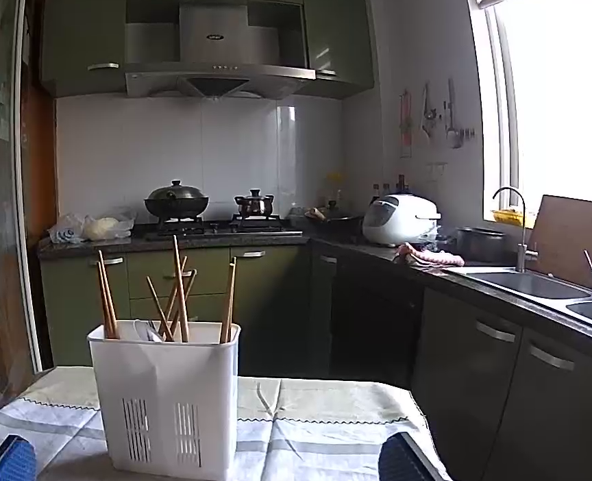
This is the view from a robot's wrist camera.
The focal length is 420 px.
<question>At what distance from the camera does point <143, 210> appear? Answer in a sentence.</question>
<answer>From the viewpoint of this photo, point <143, 210> is 2.3 m away.</answer>
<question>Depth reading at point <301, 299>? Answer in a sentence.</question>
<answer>By my estimate, point <301, 299> is 2.1 m from the camera.</answer>
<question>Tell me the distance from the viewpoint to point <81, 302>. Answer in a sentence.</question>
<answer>The picture puts point <81, 302> at a depth of 1.7 m.</answer>
